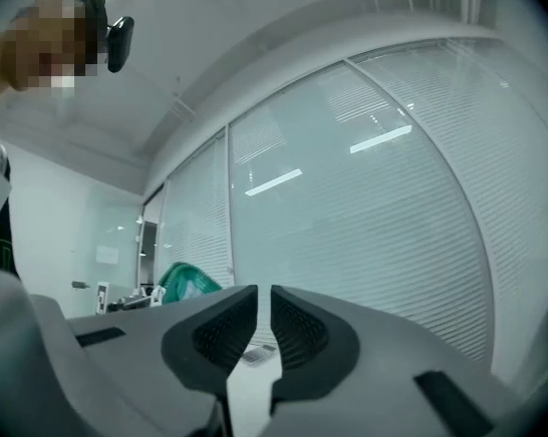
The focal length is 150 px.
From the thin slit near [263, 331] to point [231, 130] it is one thousand four hundred ten millimetres.
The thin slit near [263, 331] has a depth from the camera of six hundred thirteen millimetres.
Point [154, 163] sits two thousand one hundred sixty-seven millimetres from the camera.
